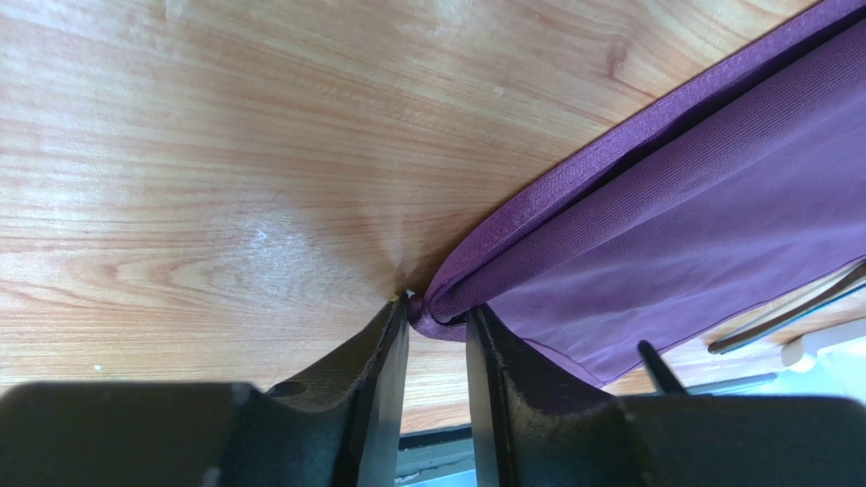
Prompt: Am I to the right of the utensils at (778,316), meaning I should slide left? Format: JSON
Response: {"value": false}

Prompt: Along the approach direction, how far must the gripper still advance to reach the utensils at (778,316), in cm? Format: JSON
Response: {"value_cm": 10.0}

